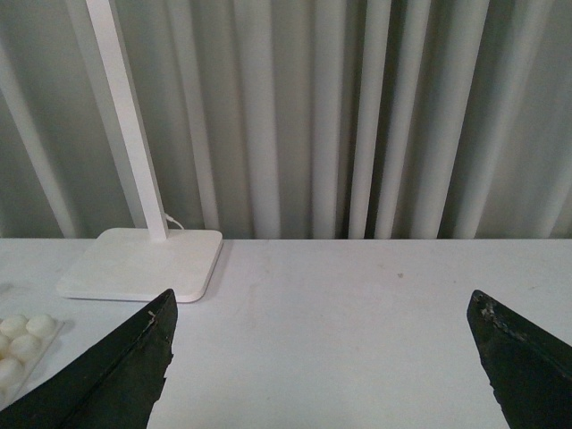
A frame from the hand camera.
The direct distance between the surface at (305, 142) and the surface at (172, 80) works out to 8.6 inches.
The distance separating the surface at (385, 400) and the surface at (284, 297) is roughly 7.0 inches.
The range offset of the surface at (49, 236) beyond the surface at (385, 400) is 13.2 inches.
The distance from the camera to the surface at (305, 142) is 22.0 inches.
